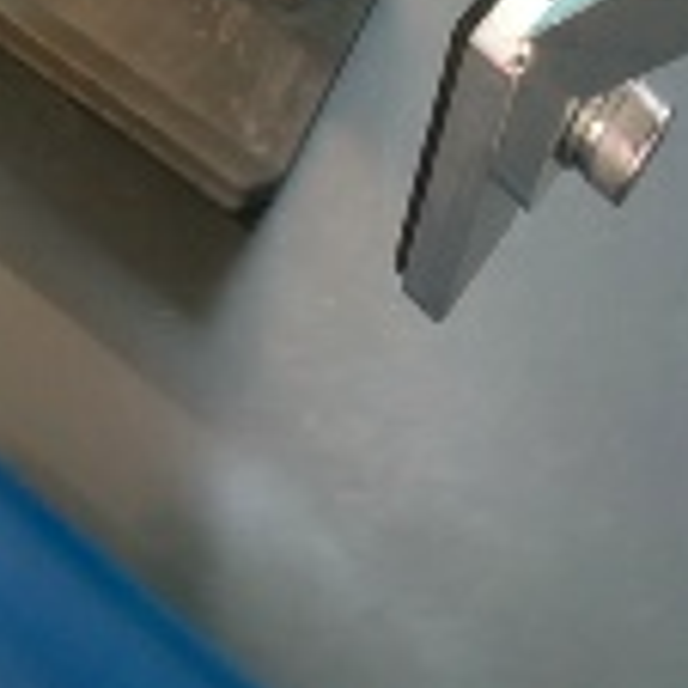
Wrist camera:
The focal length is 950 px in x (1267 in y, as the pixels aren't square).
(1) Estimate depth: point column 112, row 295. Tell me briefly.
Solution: 25.2 centimetres or so.
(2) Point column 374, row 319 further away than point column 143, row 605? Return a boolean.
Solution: True
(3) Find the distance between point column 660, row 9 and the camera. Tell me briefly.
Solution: Depth: 9.8 centimetres.
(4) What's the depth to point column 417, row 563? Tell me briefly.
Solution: Looks like 24.5 centimetres.
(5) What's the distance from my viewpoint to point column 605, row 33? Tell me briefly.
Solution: Looks like 10.3 centimetres.
